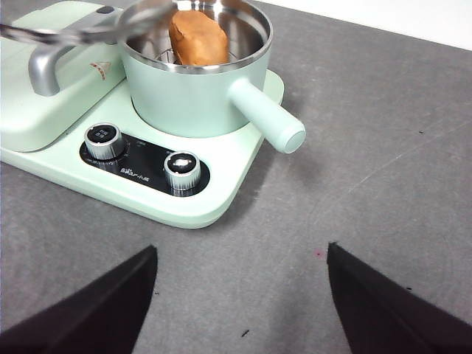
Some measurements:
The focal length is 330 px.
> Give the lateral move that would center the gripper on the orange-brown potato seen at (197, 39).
left: 1.8 inches
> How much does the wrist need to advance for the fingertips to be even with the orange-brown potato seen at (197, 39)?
10.2 inches
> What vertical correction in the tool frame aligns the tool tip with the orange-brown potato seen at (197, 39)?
up: 3.1 inches
